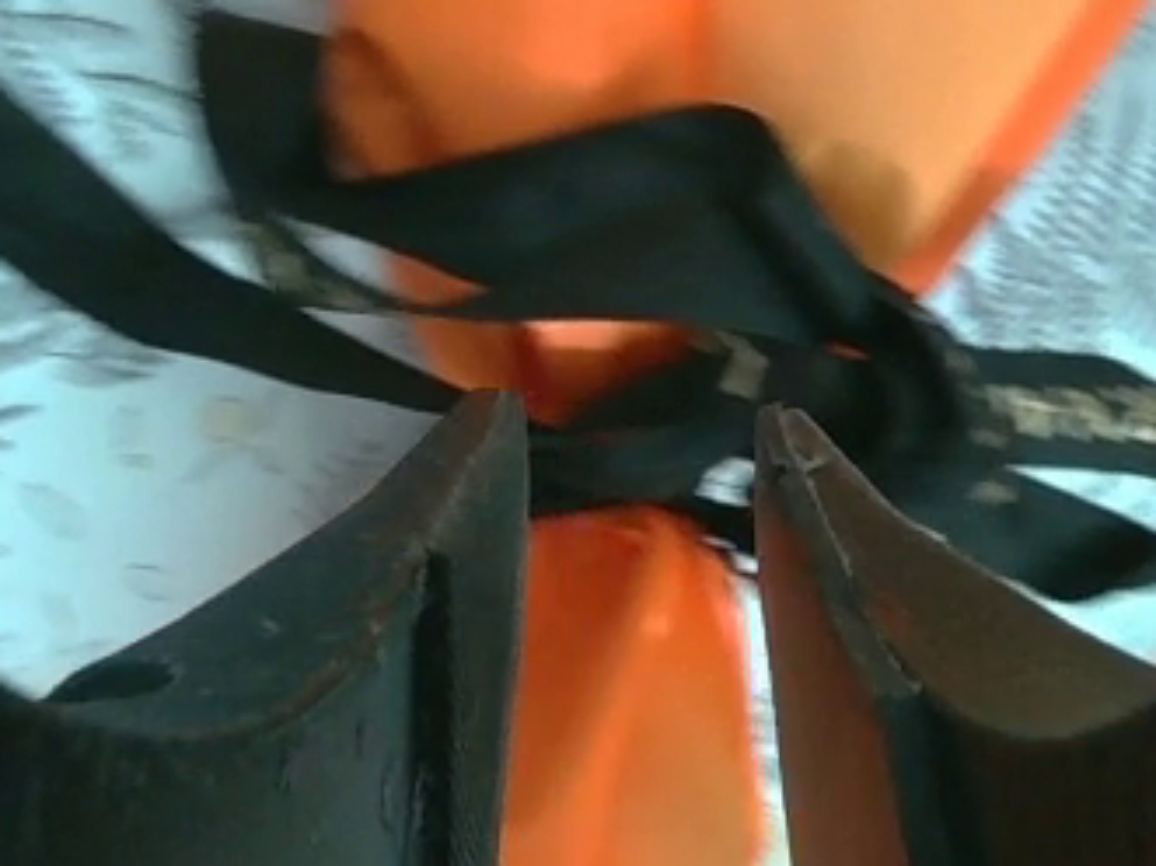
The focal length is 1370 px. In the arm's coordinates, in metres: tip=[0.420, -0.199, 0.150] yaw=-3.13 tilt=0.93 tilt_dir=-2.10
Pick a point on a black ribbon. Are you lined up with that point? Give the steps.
Black ribbon: pixel (675, 218)
Spot straight below the gripper: (239, 288)
Error right in the picture ≈ 0.043 m
Error up in the picture ≈ 0.017 m
Picture right, in the arm's axes = (cos(yaw), sin(yaw)) = (cos(-3.13), sin(-3.13)) = (-1.000, -0.012)
Picture up, in the arm's axes = (-sin(yaw), cos(yaw)) = (0.012, -1.000)
Move = error right × picture right + error up × picture up = 0.043 × (-1.000, -0.012) + 0.017 × (0.012, -1.000) = (-0.043, -0.018) m
New position = tip + move = (0.420, -0.199) + (-0.043, -0.018) = (0.377, -0.217) m
Distance to move = √((-0.043)² + (-0.018)²) = 0.047 m
Lined up (within 0.02 m)? 0.047 ≥ 0.02, so no
